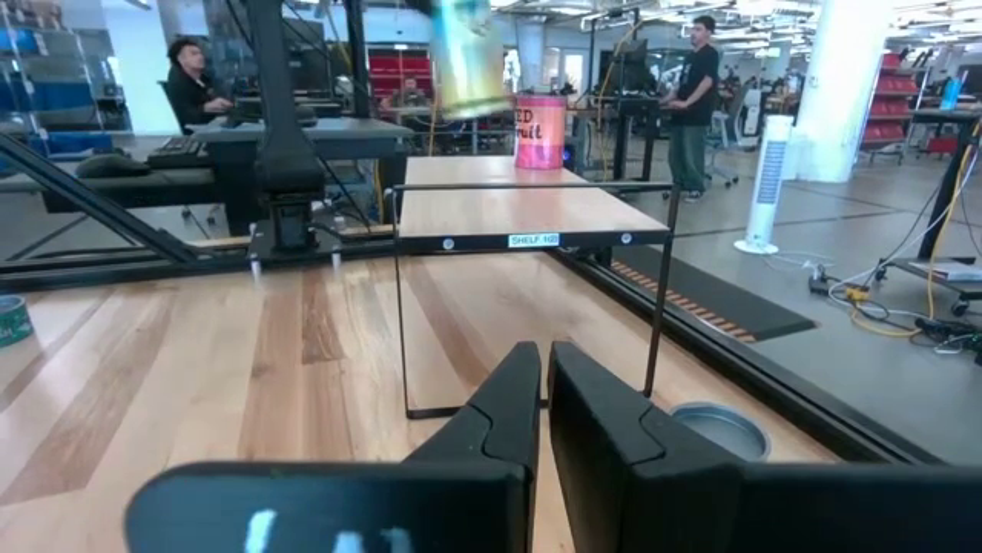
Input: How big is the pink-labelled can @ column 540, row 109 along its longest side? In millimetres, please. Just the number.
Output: 78
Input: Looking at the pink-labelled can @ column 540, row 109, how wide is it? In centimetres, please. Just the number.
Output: 5.4
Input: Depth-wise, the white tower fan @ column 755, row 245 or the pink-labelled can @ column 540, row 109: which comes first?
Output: pink-labelled can
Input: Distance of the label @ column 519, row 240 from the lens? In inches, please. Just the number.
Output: 13.8
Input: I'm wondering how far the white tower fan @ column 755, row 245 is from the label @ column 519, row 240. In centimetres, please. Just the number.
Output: 331.1
